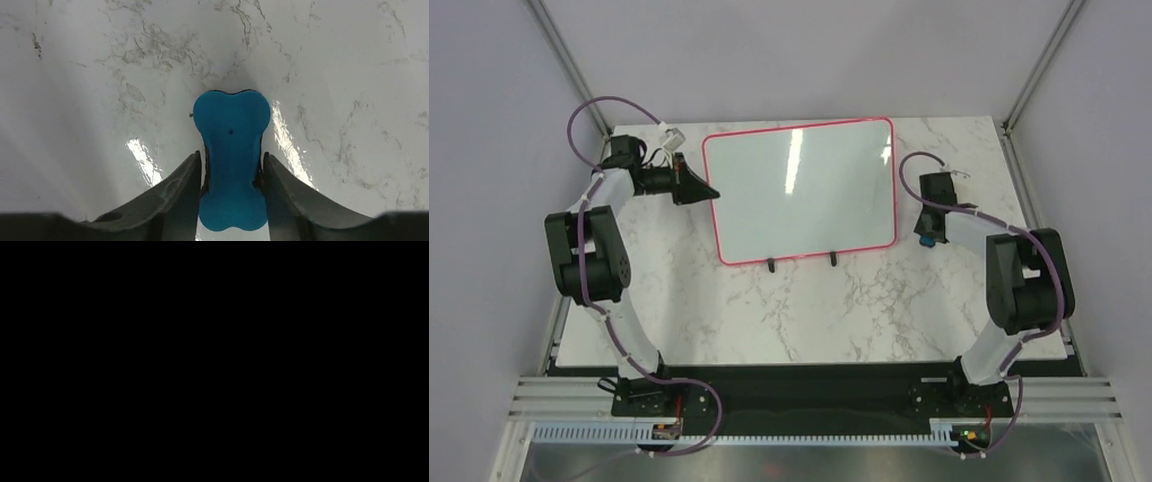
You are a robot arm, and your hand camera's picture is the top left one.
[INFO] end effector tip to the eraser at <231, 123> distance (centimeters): 2.2
